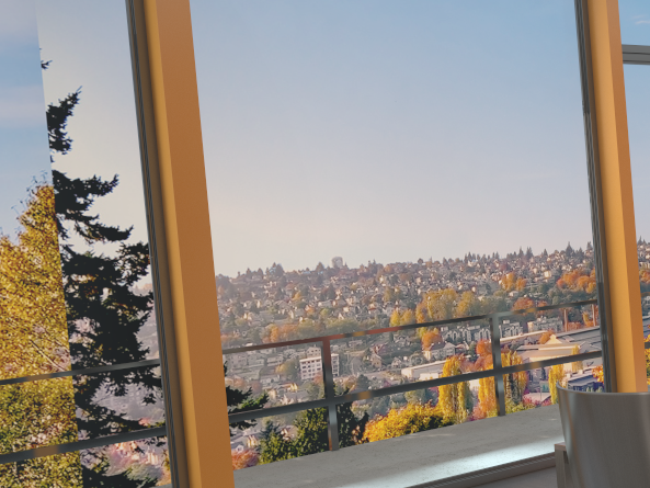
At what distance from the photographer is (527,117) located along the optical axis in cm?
625

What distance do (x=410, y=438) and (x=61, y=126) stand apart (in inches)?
103

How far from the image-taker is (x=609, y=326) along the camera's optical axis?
647 cm

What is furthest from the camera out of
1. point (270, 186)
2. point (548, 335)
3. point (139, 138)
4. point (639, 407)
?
point (548, 335)

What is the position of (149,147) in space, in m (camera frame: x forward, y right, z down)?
(4.93, -0.88, -0.48)

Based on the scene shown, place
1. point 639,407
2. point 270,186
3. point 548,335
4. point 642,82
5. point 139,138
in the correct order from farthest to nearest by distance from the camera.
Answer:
point 642,82 → point 548,335 → point 270,186 → point 139,138 → point 639,407

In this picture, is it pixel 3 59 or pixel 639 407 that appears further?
pixel 3 59

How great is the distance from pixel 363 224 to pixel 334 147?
465 mm

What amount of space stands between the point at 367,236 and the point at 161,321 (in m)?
1.33

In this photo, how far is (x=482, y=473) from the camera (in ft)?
19.3

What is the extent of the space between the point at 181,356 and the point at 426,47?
2.41 meters

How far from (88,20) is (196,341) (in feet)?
5.45

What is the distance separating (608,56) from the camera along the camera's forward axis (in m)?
6.38

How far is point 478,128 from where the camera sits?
604 cm

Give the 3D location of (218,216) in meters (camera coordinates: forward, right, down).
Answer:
(5.13, -0.56, -0.14)

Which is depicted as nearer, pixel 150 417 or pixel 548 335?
pixel 150 417

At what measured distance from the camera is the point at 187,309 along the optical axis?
189 inches

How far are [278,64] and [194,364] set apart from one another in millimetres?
1718

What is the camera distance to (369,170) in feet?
18.4

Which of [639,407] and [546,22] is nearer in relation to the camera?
[639,407]

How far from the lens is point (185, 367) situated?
485 centimetres

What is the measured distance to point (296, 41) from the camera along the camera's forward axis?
5.42m

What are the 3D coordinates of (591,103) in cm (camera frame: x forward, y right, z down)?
(649, 177, -93)
